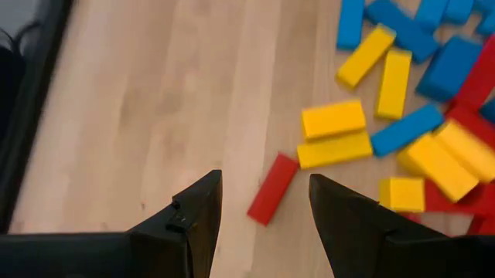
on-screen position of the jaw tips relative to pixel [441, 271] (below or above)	above
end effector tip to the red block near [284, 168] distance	156 mm
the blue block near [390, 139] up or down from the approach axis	down
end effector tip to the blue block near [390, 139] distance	201 mm
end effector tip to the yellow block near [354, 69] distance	223 mm
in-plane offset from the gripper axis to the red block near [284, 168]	right by 26 mm / down by 61 mm
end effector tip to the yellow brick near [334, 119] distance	168 mm
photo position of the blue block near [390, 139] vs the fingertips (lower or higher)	higher
